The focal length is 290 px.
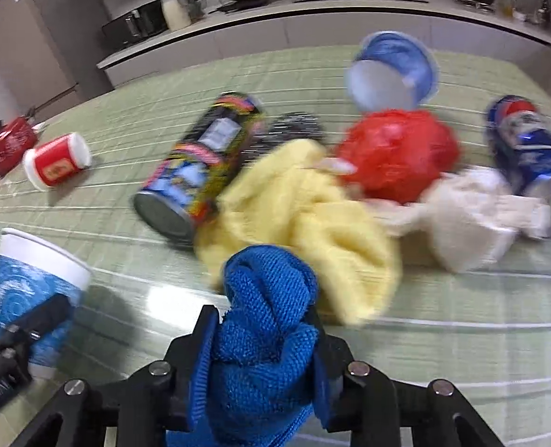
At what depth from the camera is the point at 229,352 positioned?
90mm

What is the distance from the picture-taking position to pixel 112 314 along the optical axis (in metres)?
0.171

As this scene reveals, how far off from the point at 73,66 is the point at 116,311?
2179 millimetres

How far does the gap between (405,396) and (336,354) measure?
26 millimetres

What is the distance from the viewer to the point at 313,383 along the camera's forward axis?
8.4cm

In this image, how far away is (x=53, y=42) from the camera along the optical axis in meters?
1.217

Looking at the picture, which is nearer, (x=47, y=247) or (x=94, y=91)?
(x=47, y=247)

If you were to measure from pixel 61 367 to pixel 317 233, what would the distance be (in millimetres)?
201

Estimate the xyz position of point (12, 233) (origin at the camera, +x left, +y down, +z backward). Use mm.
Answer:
(155, 3, -118)

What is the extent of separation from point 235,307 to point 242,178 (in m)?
0.081

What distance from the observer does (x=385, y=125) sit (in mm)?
165

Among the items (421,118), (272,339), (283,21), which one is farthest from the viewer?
(283,21)

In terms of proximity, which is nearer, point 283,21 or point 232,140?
point 232,140

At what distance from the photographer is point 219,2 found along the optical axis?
1.533 meters

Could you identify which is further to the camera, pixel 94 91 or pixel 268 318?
pixel 94 91

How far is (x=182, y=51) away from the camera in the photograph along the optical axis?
1.474 m

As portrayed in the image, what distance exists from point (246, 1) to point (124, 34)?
2.922 ft

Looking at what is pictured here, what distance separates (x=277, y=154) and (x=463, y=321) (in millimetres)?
142

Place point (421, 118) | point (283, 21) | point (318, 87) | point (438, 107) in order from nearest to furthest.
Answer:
point (421, 118) < point (438, 107) < point (318, 87) < point (283, 21)

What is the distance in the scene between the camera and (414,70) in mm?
196

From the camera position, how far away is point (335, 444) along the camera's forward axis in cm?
10.3

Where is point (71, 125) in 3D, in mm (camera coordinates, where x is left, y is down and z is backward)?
(452, -231, -500)

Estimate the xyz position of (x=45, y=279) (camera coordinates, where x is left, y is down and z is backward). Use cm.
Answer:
(13.1, 3.1, -12.4)
